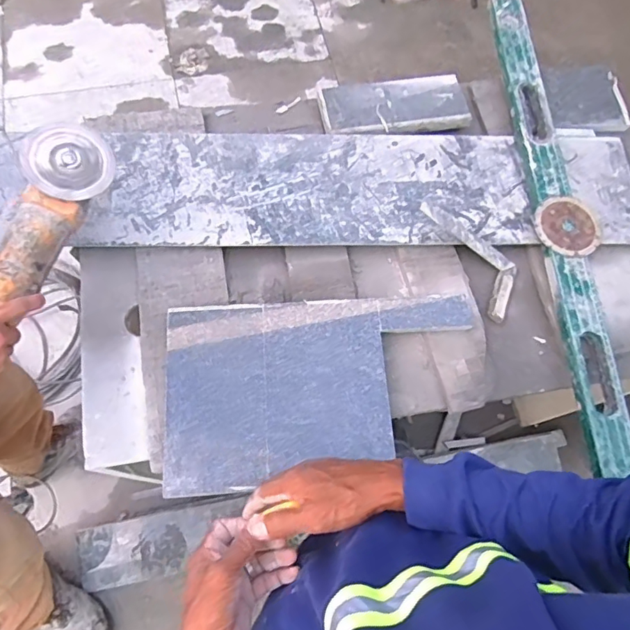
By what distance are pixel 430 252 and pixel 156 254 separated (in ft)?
1.39

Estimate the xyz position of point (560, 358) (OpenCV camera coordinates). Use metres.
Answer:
(0.375, 0.066, 0.765)

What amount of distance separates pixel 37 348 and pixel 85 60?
3.600 feet

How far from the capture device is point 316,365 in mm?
693

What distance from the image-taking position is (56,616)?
1.15 metres

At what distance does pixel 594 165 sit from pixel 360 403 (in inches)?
22.59

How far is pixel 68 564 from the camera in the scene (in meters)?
1.26

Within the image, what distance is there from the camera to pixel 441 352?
28.51 inches

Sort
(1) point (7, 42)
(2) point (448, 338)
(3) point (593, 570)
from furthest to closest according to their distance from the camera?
(1) point (7, 42) > (2) point (448, 338) > (3) point (593, 570)

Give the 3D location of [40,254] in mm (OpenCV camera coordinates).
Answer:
(-343, -75, 625)

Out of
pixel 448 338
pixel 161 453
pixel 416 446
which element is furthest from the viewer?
pixel 416 446

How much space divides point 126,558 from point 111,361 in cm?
79.1

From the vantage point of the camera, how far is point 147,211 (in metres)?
0.77

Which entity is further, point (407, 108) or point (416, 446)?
point (416, 446)

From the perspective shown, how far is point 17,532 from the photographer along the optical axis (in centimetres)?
85.7

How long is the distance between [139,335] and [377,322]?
0.35m

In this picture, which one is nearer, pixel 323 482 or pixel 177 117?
pixel 323 482

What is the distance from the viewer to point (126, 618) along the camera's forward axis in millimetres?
1242

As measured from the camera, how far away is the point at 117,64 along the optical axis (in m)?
1.83

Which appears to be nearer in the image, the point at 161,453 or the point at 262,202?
the point at 161,453

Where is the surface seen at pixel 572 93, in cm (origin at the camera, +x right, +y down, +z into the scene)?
(47.3, -40.7, 91.8)

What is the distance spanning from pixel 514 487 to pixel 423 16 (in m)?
1.97

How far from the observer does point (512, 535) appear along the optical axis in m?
0.43
